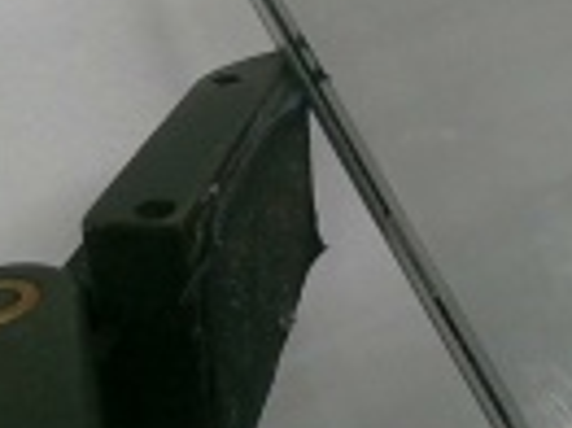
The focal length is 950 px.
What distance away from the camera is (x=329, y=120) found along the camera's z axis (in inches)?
4.23

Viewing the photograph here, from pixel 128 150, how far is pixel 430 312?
0.040 meters

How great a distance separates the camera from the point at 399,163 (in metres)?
0.118

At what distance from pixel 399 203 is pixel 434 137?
0.012m

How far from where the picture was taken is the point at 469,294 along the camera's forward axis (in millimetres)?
119

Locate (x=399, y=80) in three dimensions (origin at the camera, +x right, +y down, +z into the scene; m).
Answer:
(0.015, -0.017, 0.122)

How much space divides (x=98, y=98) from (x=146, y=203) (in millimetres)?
44

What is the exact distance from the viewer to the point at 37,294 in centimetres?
7.3

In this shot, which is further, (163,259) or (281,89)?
(281,89)

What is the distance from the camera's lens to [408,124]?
122 mm

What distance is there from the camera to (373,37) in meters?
0.122

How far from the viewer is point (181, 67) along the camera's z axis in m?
0.116

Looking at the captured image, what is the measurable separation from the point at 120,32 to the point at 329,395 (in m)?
0.049

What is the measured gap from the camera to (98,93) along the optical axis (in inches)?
4.48

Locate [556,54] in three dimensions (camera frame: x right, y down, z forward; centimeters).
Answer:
(3.8, -2.2, 12.8)

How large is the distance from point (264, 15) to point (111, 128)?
0.072 feet

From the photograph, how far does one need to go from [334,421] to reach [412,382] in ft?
0.035

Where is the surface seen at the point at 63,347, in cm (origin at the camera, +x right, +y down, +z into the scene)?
(-1.4, 0.8, 6.6)

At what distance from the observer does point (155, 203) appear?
72 millimetres
